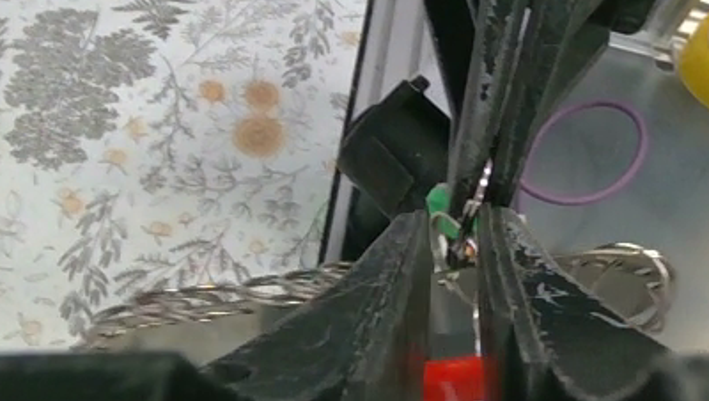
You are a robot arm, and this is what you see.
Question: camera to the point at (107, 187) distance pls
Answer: 0.573 metres

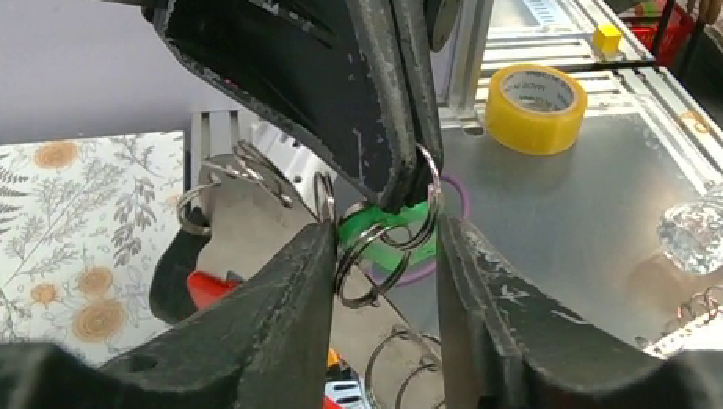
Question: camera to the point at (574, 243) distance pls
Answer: 0.622 metres

